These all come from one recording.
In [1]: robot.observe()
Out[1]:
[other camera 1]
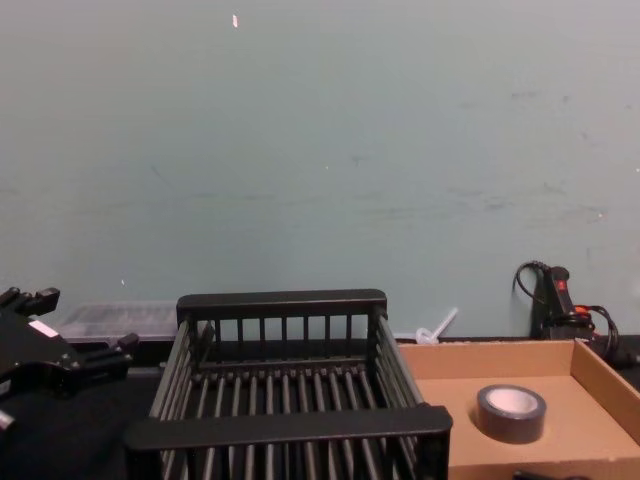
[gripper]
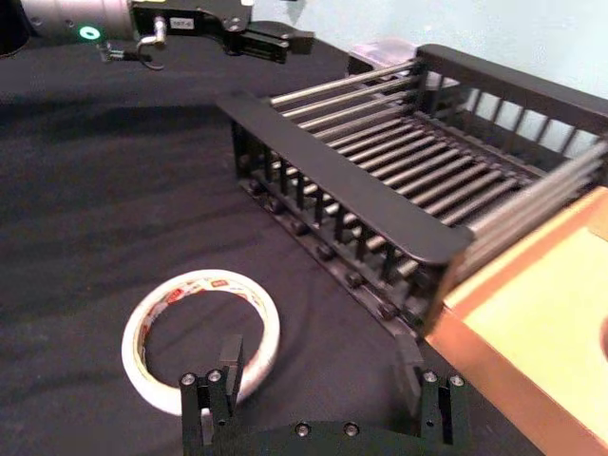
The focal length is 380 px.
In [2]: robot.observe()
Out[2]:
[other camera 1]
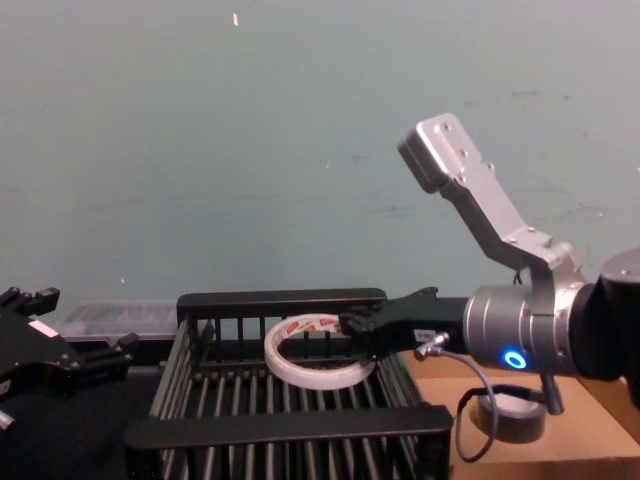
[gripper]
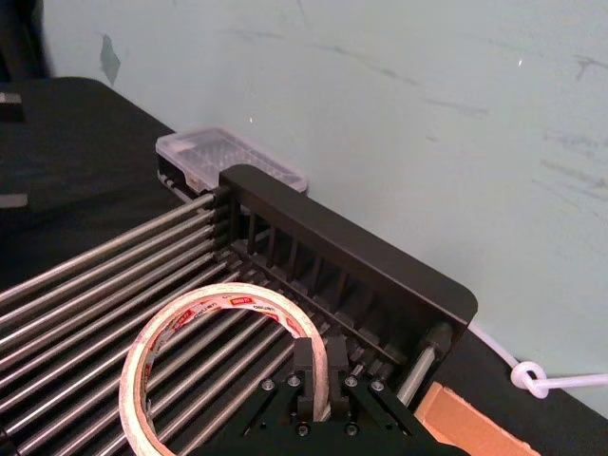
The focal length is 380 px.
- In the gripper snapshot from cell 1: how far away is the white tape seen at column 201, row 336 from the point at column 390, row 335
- roughly 4.7 inches
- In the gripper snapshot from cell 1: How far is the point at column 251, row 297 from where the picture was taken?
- 9.8 inches.
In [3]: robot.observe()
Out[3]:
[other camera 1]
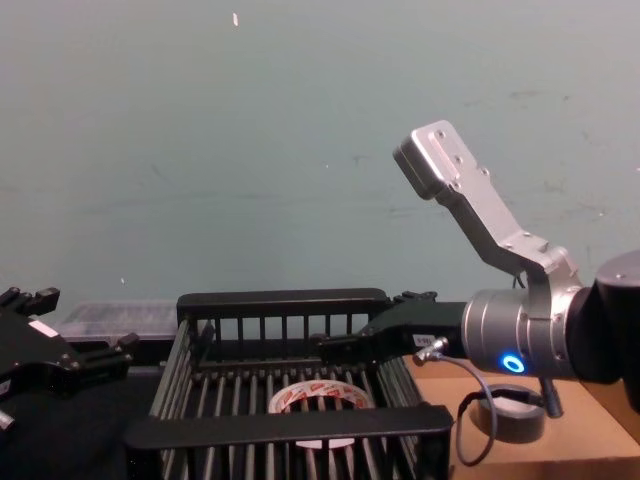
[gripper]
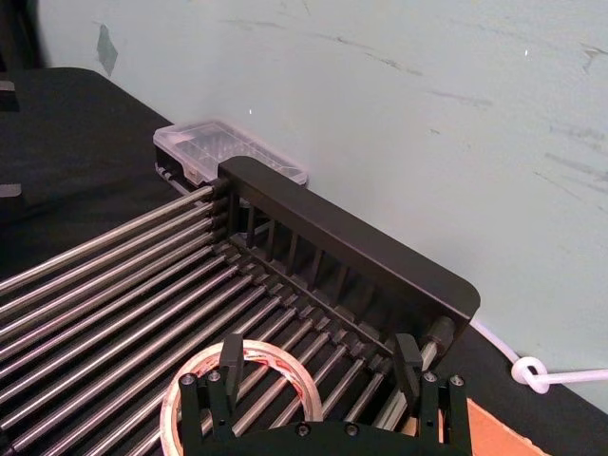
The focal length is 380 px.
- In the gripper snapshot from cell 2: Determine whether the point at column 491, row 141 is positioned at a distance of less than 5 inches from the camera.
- no
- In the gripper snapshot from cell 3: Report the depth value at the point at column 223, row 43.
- Roughly 16.2 inches.
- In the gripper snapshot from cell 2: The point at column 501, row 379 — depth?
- I'd say 11.6 inches.
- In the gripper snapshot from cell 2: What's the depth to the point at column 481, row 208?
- It's roughly 11.2 inches from the lens.
